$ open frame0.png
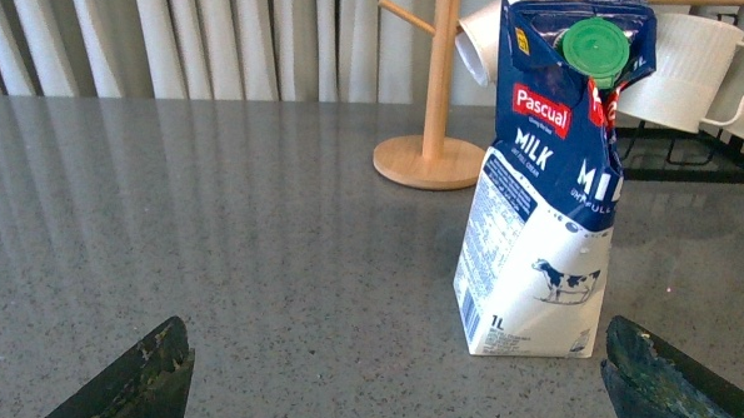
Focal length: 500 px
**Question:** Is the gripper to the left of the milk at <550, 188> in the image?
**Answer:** Yes.

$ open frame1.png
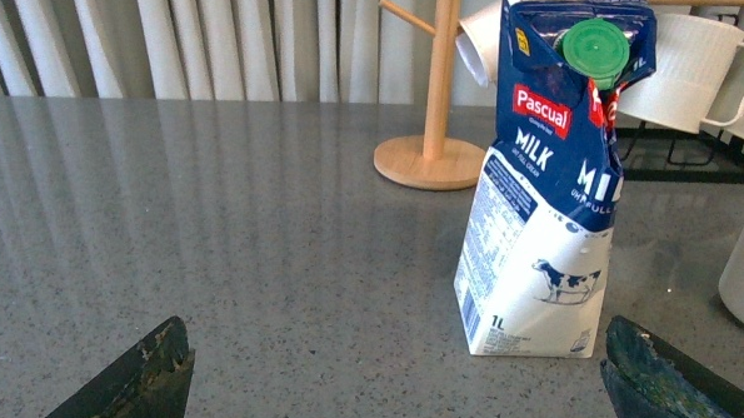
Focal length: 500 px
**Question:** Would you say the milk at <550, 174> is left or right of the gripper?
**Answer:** Right.

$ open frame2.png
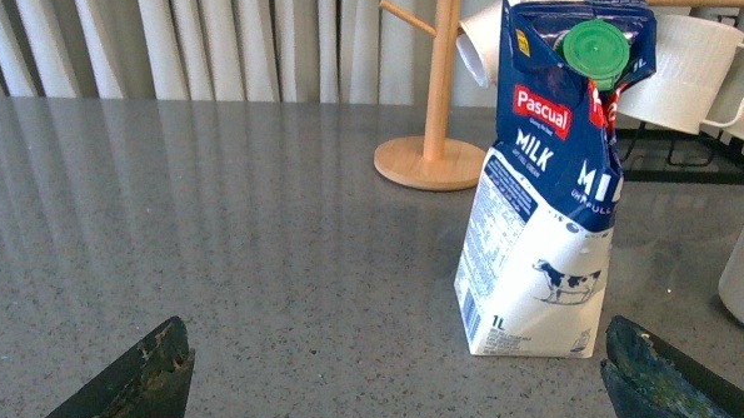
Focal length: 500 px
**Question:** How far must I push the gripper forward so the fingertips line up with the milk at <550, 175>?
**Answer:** Roughly 0.146 meters.

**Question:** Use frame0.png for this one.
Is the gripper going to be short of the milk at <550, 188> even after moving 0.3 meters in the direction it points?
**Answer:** No.

